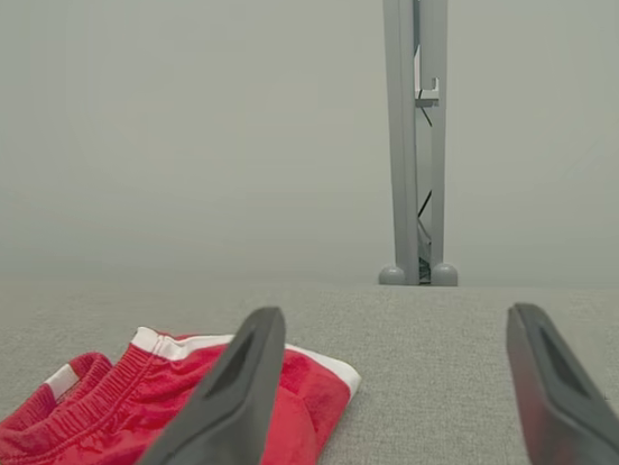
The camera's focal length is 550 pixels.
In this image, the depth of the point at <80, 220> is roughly 0.889 m.
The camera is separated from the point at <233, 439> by 0.079 m.
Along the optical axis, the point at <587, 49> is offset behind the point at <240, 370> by 0.552 m.
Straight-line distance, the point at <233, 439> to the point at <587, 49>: 0.704 m.
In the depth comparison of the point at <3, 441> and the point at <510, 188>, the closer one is the point at <3, 441>.
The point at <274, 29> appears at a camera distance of 0.718 m.
